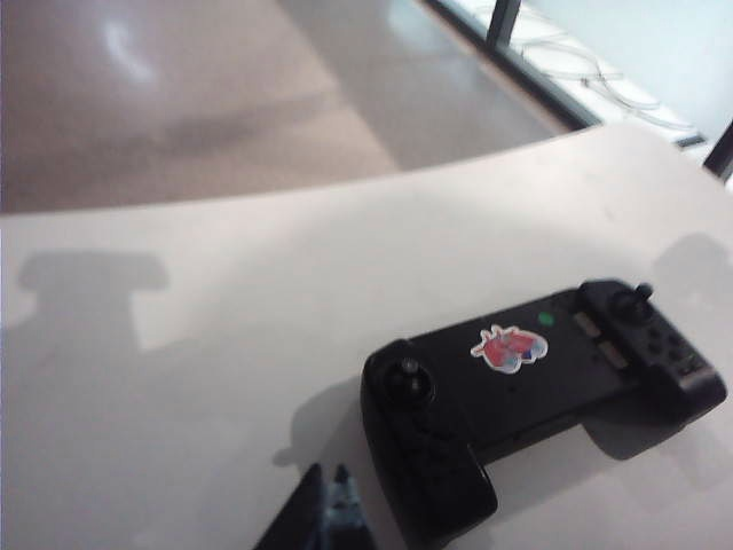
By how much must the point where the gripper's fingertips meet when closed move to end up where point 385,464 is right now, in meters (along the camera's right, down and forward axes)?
(0.014, 0.065, 0.189)

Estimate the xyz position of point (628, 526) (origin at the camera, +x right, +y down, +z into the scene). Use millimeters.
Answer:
(143, 142, 296)

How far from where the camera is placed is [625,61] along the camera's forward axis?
166.4 cm

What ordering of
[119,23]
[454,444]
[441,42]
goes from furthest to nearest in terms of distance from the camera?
[441,42]
[119,23]
[454,444]

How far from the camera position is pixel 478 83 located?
2.058 metres

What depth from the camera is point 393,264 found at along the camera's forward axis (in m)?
0.406

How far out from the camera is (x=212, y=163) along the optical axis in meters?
1.544

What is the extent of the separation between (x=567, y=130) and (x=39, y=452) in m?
1.945

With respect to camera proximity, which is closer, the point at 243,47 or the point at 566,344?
the point at 566,344

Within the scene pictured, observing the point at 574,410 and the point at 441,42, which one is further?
the point at 441,42

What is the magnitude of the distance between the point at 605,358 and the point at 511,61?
2033 mm

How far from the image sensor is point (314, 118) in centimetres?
175.7

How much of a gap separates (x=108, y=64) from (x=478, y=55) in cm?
143.7

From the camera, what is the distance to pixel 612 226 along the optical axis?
467mm

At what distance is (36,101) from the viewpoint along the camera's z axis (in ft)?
5.390

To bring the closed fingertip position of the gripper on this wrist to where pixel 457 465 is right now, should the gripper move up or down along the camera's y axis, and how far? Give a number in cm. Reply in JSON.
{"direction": "down", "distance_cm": 5.8}

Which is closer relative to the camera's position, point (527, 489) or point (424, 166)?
point (527, 489)

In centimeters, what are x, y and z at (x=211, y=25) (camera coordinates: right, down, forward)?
(-66.5, -101.1, 210.7)

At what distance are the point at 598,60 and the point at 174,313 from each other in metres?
1.828

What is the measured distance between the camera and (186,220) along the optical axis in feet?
1.341

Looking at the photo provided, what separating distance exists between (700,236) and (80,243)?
51.6 centimetres

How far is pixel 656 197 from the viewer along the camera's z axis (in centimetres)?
50.3

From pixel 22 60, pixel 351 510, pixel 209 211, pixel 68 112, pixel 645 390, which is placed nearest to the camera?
pixel 351 510

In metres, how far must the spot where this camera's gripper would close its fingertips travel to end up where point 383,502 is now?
0.211

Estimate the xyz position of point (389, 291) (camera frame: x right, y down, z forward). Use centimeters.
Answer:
(1.0, 1.1, 38.7)

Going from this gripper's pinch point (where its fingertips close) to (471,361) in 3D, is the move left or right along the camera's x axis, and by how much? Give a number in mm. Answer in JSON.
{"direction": "right", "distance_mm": 68}

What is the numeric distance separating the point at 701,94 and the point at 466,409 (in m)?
1.564
